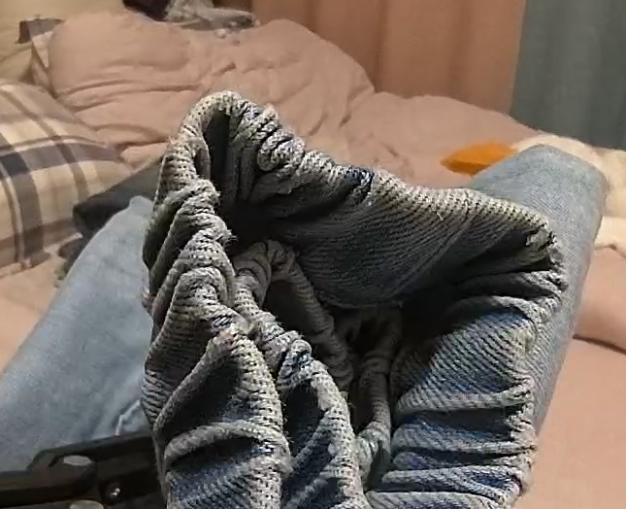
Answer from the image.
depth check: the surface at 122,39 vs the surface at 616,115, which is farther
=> the surface at 616,115
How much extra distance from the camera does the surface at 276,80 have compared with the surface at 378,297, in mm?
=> 1025 millimeters
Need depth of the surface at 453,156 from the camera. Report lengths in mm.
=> 808 millimeters
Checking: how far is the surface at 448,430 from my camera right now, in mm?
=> 90 millimeters
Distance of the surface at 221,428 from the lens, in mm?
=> 77 millimeters
